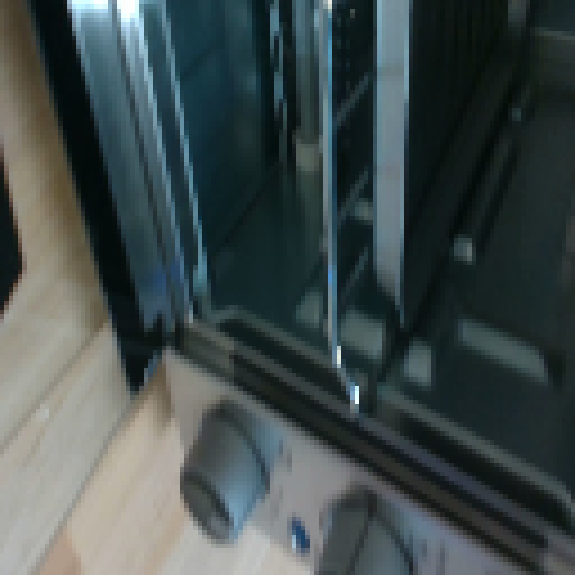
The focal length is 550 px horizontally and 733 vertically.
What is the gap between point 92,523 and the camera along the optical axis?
0.251 metres

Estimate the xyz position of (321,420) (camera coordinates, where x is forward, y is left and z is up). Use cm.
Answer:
(20.9, -1.2, -3.8)

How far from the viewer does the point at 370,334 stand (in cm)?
21.6

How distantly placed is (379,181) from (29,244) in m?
0.122

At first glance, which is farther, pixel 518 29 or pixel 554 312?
pixel 518 29

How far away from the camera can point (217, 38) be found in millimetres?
231

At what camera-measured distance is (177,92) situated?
0.210m

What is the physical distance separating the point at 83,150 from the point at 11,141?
0.023 m

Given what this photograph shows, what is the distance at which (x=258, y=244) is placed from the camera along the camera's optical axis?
0.829 ft

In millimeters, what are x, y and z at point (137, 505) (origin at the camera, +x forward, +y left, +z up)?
(279, 76, -82)

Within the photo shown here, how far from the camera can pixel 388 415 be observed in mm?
199

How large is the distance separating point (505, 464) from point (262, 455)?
0.094m

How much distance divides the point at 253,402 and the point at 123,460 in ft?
0.268

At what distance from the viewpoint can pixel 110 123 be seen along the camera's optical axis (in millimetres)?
188

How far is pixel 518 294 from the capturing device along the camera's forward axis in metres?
0.226

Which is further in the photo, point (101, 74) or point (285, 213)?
point (285, 213)

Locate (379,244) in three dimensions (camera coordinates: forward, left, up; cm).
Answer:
(19.4, -3.2, 1.1)

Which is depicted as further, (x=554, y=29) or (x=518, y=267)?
(x=554, y=29)

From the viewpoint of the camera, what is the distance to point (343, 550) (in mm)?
200

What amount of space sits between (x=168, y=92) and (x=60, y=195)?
48 mm

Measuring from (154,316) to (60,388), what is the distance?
41mm
